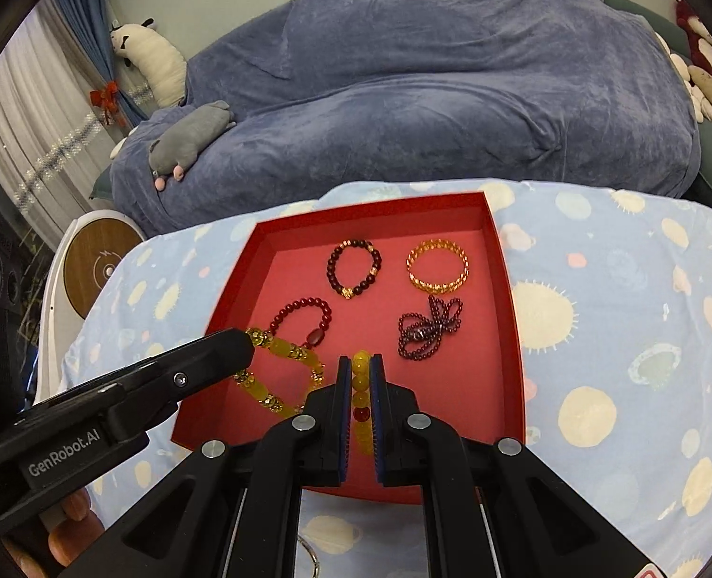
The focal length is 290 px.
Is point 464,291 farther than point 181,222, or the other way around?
point 181,222

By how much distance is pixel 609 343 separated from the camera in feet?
0.532

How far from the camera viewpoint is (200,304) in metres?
0.335

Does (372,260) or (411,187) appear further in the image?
(411,187)

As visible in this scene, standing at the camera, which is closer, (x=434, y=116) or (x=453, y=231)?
(x=453, y=231)

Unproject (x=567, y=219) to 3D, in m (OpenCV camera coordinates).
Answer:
(0.223, -0.076, 0.245)

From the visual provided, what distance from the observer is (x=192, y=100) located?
115.2cm

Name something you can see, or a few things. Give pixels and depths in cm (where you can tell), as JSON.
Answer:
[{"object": "round wooden stool", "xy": [101, 260]}, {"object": "orange bead bracelet", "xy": [361, 401]}, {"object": "gold chain bangle", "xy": [437, 266]}, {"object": "blue sofa", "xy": [430, 95], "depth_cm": 63.8}, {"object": "grey plush toy", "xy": [190, 140], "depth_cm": 88.0}, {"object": "red tray", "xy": [500, 271], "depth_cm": 19.4}]

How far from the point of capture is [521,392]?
129 millimetres

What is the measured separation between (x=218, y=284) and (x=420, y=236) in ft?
0.825

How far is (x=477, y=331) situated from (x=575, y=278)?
108 millimetres

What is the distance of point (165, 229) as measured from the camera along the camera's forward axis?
39.74 inches

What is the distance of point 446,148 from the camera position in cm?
63.9

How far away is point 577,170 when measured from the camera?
21.85 inches

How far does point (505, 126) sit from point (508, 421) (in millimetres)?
691

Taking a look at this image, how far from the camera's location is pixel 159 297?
382mm

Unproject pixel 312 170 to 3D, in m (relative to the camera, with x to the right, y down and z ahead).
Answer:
(-0.120, -0.328, 0.754)

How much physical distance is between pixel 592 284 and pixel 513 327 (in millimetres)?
124
